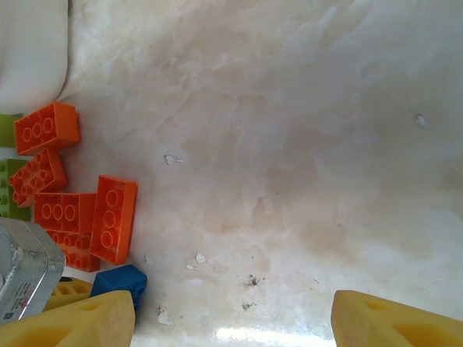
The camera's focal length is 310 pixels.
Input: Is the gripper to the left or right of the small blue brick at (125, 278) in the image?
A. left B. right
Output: B. right
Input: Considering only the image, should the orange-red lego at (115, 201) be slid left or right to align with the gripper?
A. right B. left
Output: A. right
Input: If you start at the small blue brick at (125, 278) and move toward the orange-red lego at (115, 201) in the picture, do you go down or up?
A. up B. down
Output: A. up
